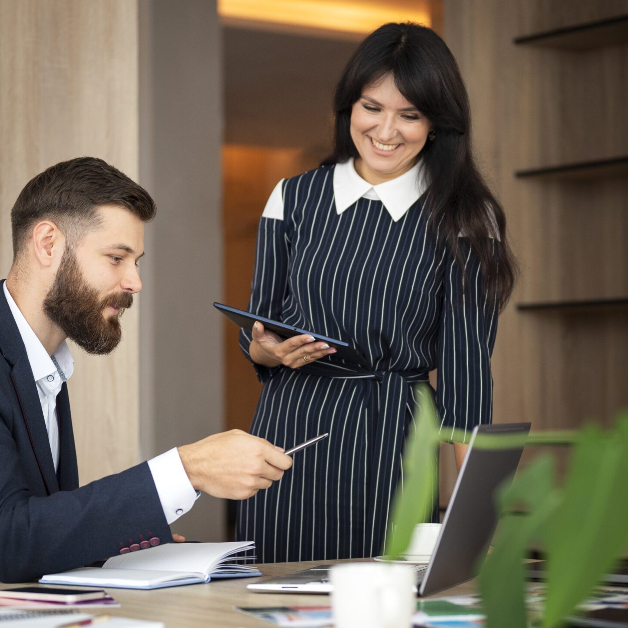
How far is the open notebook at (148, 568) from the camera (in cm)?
152.5
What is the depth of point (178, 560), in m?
1.585
